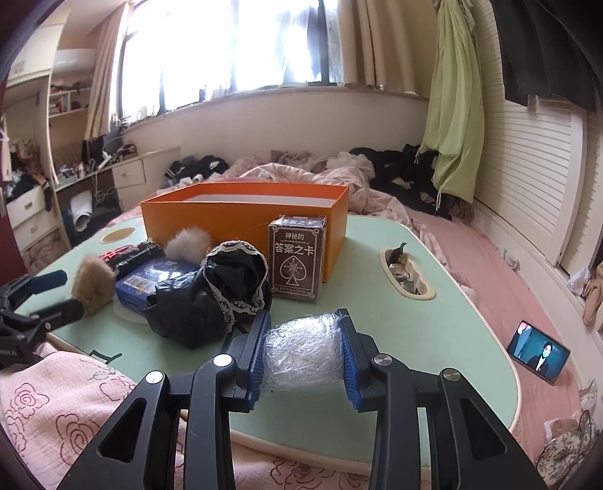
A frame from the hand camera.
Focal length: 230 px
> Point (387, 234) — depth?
I'd estimate 31.5cm.
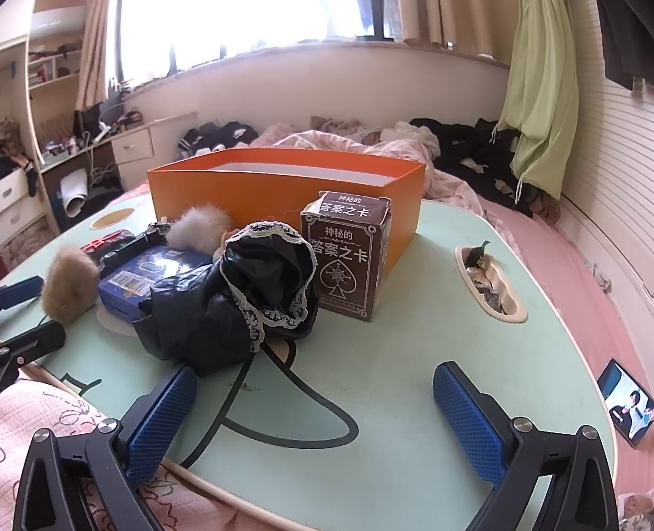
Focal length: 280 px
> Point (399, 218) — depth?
I'd estimate 17.7cm.
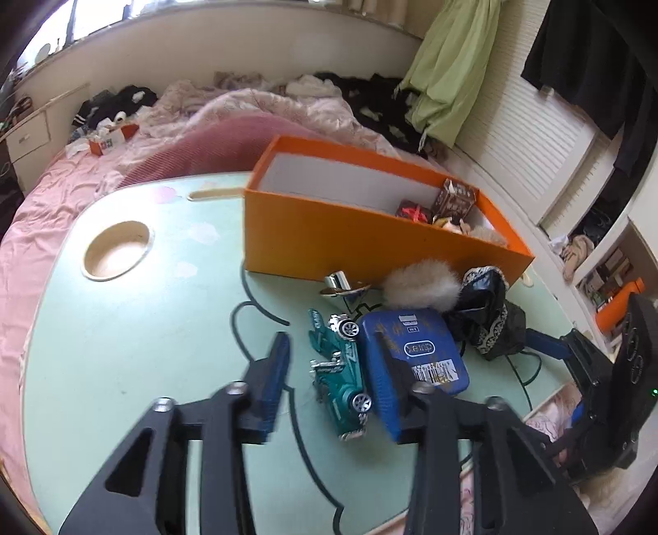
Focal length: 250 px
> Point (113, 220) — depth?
I'd estimate 19.1cm.
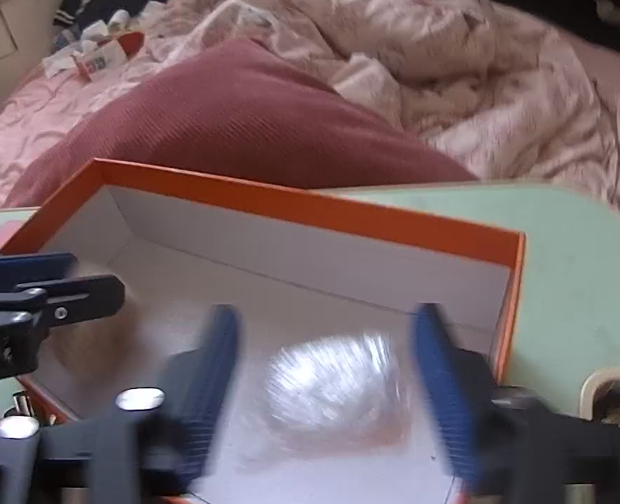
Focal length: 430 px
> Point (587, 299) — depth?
I'd estimate 19.0cm.
